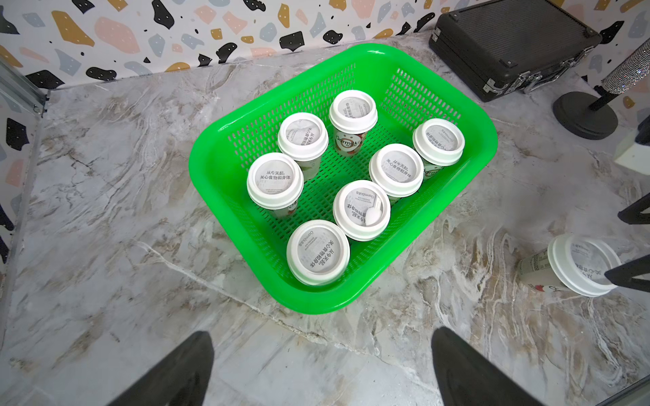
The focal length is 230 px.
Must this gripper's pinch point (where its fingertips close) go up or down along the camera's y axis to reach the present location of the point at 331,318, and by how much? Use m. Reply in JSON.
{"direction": "down", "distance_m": 0.082}

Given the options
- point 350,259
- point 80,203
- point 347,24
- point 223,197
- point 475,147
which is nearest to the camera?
point 223,197

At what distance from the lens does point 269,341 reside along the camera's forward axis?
286mm

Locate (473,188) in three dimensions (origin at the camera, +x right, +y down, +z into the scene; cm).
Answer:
(26.2, -3.7, 39.2)

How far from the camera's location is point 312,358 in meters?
0.281

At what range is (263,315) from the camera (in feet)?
0.974

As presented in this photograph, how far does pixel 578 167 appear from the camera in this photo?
42.2 centimetres

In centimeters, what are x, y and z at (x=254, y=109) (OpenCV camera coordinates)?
(-9.1, -13.0, 31.0)

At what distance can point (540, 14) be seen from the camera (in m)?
0.508

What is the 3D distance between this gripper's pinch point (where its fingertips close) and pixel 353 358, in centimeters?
22.7

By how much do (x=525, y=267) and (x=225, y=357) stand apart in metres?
0.419

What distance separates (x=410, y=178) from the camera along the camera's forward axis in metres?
0.301

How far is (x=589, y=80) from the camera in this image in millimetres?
559

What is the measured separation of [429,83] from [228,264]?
0.397 metres

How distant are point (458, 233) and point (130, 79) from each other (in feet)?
2.179

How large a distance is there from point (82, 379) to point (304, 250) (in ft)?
0.959

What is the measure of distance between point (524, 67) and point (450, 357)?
57.8 cm

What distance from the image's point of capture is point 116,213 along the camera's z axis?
0.341 meters

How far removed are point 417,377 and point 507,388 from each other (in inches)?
10.61

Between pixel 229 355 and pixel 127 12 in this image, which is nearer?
pixel 229 355

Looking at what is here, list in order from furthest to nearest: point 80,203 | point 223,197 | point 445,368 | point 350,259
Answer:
point 80,203
point 350,259
point 223,197
point 445,368

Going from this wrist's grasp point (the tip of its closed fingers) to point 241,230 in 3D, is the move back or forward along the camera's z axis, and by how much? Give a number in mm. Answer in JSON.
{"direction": "forward", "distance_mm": 147}

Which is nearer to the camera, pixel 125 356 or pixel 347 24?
pixel 125 356

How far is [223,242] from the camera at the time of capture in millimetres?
332

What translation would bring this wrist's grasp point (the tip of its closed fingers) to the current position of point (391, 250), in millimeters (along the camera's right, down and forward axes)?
(74, -12, 145)

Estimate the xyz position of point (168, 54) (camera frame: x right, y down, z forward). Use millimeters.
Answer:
(-315, -303, 469)

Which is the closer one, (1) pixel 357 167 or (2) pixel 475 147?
(2) pixel 475 147
